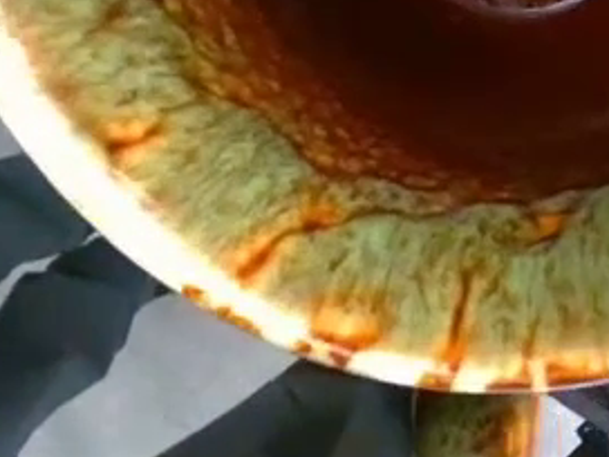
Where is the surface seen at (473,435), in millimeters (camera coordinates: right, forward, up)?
(21, 90, -26)

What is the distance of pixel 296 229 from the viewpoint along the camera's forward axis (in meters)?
0.076

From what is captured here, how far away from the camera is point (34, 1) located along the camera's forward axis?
0.071 metres

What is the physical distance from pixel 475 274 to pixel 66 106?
0.041 m

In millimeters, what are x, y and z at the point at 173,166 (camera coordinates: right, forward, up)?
(-12, 75, 6)

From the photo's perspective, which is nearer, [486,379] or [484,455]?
[486,379]

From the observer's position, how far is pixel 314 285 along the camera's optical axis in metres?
0.072

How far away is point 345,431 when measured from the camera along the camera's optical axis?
66 millimetres

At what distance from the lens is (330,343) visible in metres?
0.069

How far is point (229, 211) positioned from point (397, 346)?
0.071ft

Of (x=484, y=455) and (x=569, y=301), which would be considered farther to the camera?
(x=484, y=455)

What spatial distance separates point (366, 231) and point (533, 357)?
0.022 m

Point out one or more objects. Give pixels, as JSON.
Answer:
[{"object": "brown glazed mug", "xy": [473, 54]}]

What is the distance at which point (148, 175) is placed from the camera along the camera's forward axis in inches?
2.88

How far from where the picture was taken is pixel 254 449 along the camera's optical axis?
6.4cm

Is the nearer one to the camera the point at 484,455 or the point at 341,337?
the point at 341,337

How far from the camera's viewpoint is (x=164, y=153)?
2.98 inches
